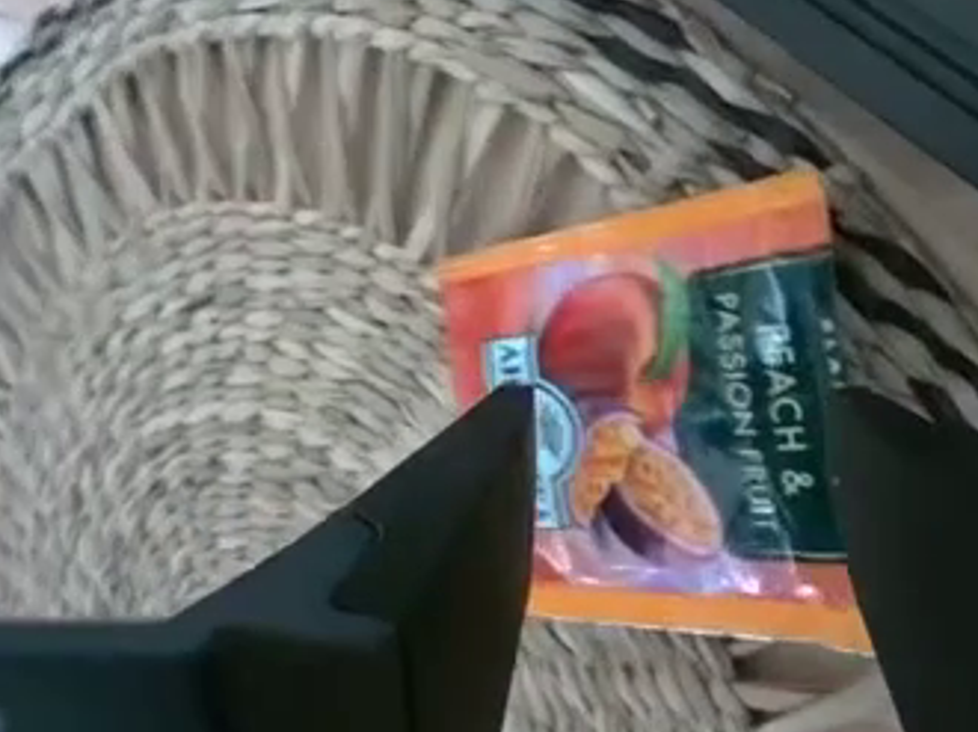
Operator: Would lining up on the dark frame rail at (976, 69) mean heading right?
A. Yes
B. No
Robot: A. Yes
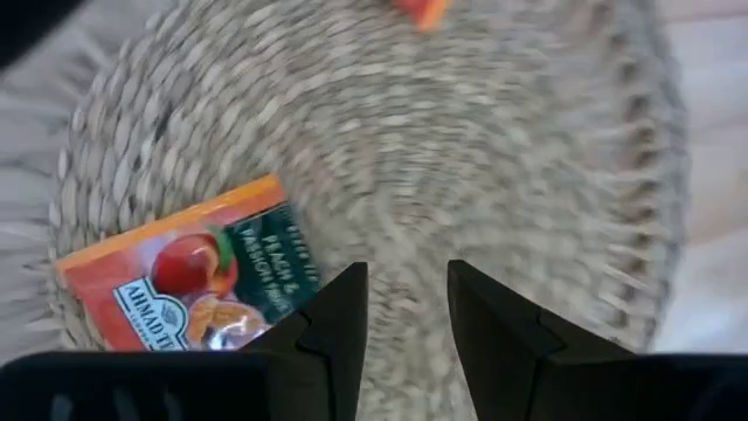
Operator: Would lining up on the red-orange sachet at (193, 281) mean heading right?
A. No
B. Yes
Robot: A. No
